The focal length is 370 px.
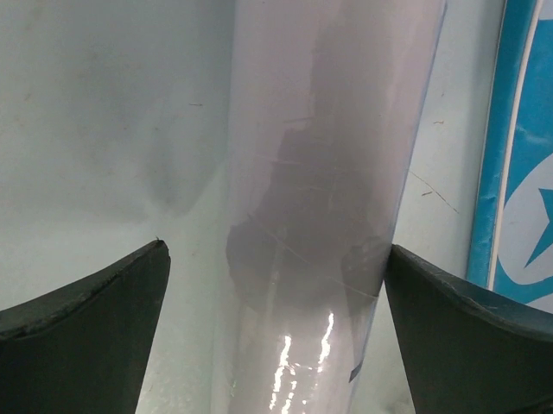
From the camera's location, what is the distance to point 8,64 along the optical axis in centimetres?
12.6

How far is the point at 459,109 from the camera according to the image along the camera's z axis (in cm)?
18.3

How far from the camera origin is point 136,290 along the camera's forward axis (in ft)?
0.39

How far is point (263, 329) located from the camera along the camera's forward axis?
0.13 meters

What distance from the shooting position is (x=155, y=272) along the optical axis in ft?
0.45

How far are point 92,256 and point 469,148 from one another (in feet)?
0.63

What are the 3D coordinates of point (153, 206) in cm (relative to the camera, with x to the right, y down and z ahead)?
(-5.3, 0.0, 15.8)

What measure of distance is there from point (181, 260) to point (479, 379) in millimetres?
128

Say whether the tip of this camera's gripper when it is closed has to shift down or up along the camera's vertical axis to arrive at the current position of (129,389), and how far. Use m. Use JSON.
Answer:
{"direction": "down", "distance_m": 0.038}

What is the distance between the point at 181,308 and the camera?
18.1cm

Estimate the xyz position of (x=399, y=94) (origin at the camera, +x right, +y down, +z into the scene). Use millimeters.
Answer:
(36, -33, 109)

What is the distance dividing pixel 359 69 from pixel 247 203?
0.173 ft

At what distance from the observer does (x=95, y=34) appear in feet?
0.43

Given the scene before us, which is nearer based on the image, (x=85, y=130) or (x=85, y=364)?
(x=85, y=364)

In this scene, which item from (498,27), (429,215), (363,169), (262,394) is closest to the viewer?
(363,169)

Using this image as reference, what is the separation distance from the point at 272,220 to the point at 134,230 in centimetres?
7.4

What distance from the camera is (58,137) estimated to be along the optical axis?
0.14 meters

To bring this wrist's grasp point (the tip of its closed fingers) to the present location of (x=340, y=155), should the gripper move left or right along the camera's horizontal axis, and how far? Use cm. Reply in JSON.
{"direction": "right", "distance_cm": 2.0}

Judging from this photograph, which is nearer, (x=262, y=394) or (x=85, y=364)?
(x=85, y=364)

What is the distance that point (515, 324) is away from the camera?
0.07 m

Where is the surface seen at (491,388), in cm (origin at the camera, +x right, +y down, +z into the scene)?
(4.3, 3.6, 7.3)

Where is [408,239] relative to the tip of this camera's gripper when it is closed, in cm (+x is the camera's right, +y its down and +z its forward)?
(7.4, 0.0, 5.5)

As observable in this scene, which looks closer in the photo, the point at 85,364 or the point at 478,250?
the point at 85,364

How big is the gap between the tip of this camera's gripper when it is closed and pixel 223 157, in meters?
0.05

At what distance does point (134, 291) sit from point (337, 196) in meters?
0.07

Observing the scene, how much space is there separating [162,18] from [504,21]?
15.1 cm

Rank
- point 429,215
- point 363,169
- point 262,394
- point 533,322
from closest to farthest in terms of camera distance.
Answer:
point 533,322
point 363,169
point 262,394
point 429,215
